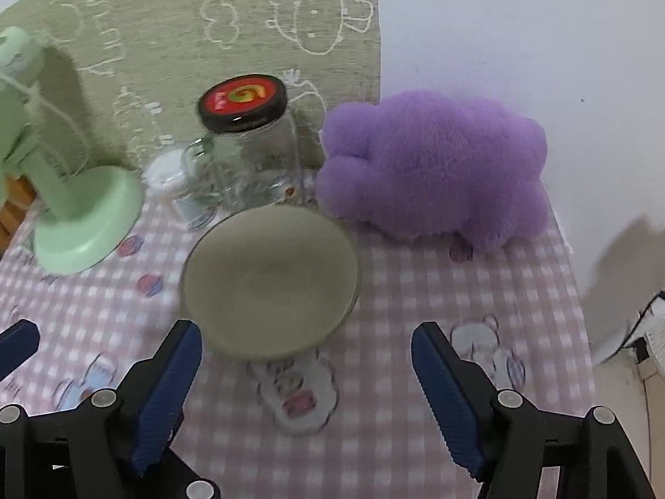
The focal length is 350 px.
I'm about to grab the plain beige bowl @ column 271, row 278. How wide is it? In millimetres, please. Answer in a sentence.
The width of the plain beige bowl @ column 271, row 278 is 127 millimetres.

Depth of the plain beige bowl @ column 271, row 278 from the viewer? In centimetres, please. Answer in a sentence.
From the viewpoint of this photo, the plain beige bowl @ column 271, row 278 is 28.1 centimetres away.

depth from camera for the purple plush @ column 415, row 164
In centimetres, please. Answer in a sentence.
The purple plush @ column 415, row 164 lies at roughly 28.1 centimetres from the camera.

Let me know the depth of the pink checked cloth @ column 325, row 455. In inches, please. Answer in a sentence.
The pink checked cloth @ column 325, row 455 has a depth from the camera of 8.7 inches.

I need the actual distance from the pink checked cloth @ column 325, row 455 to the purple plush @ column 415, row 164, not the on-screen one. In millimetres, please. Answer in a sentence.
The pink checked cloth @ column 325, row 455 and the purple plush @ column 415, row 164 sit about 239 millimetres from each other.

